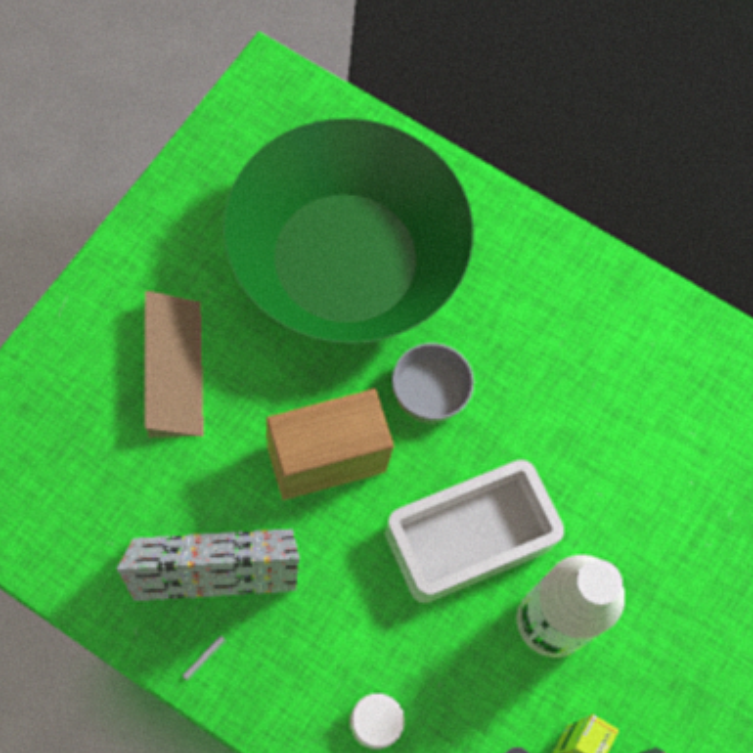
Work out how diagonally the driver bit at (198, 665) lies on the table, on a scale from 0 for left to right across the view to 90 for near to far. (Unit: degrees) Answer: 48 deg
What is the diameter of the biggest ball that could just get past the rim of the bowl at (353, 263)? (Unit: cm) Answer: 20.2 cm
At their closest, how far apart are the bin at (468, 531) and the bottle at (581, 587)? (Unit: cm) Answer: 2.2 cm
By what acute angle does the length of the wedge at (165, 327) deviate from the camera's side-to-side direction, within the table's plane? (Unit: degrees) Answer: 86 deg
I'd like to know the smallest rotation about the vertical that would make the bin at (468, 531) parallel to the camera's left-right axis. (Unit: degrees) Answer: 24 deg
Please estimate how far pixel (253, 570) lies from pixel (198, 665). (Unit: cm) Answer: 10.7 cm
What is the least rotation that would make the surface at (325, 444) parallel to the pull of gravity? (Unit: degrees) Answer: 90 deg
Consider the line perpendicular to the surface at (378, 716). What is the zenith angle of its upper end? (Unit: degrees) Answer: 0 deg
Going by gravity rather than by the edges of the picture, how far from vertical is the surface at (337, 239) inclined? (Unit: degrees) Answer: 90 deg
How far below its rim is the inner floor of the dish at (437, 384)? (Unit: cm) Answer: 2.3 cm
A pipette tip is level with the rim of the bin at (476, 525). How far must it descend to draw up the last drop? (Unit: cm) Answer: 2.7 cm
